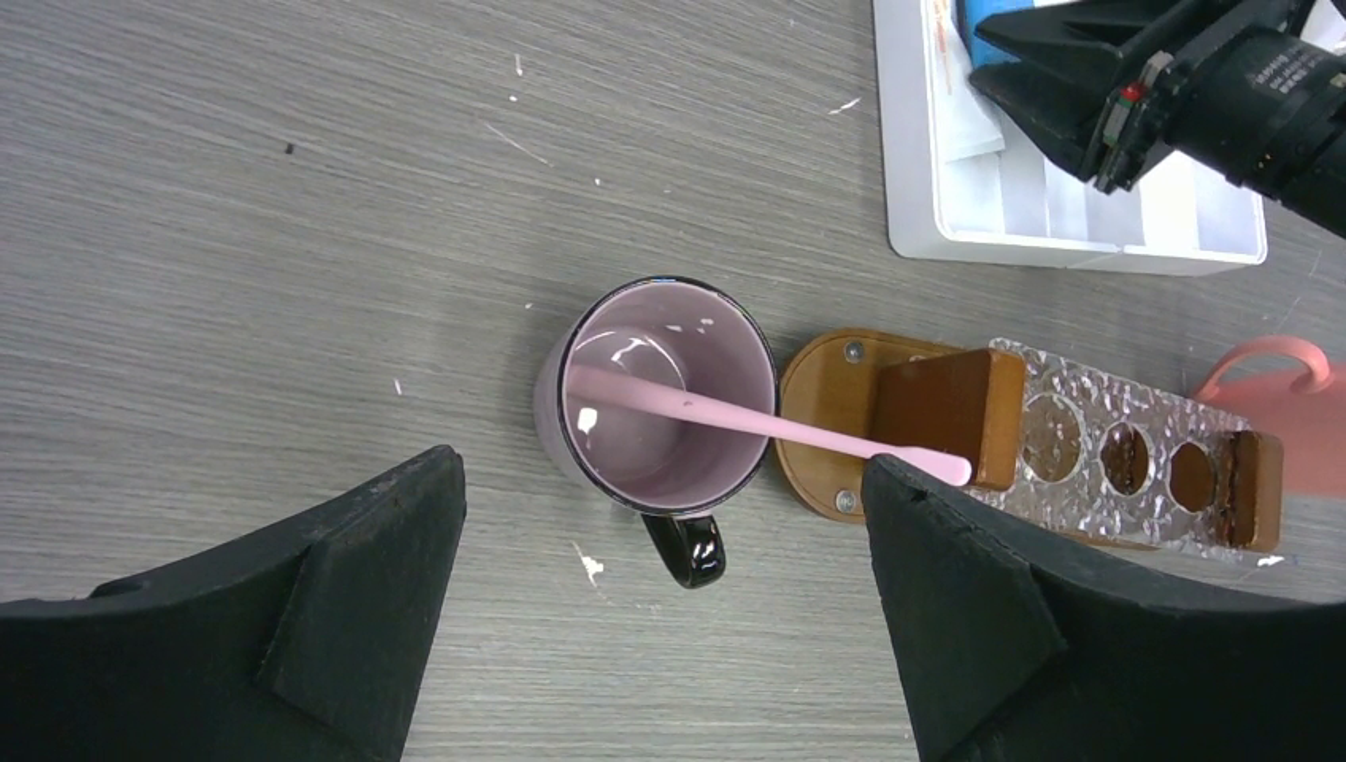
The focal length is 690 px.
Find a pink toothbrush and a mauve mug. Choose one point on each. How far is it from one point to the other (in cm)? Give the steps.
Pink toothbrush: pixel (596, 384), depth ≈ 29.4 cm
Mauve mug: pixel (665, 332), depth ≈ 30.9 cm
Difference in the image plane ≈ 3.8 cm
Depth difference = 30.9 - 29.4 = 1.5 cm
Total distance = √(difference in the image plane² + depth difference²) = √(3.8² + 1.5²) = 4.1 cm
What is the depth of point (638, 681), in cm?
33.0
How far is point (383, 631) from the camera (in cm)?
10.8
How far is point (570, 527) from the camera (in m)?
0.325
